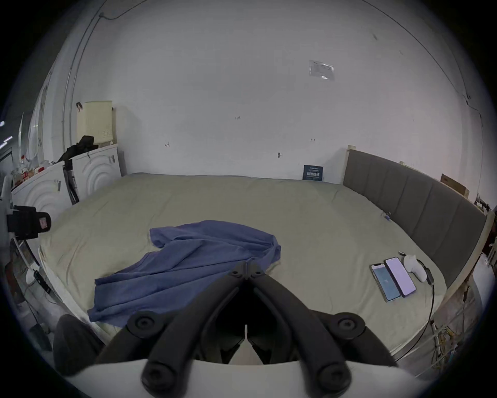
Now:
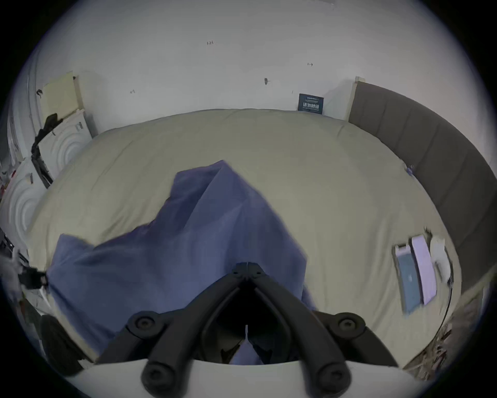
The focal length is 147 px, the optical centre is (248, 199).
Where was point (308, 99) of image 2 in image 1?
[311, 169]
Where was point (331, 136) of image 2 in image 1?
[327, 199]
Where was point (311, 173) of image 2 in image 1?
[314, 223]
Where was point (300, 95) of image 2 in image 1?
[305, 166]
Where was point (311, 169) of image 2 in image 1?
[314, 220]
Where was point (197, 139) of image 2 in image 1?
[241, 200]
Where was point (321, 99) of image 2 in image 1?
[321, 168]
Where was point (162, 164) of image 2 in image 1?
[224, 215]
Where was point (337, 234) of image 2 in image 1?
[330, 250]
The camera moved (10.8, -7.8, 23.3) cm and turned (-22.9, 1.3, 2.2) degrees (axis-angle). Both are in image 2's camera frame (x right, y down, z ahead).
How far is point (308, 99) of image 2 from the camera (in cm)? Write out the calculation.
In image 1: (311, 169)
Lens distortion: too large to triangulate
Estimated depth ≈ 73.5 cm
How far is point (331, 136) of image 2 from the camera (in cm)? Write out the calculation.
In image 1: (327, 199)
Lens distortion: too large to triangulate
Estimated depth ≈ 48.1 cm
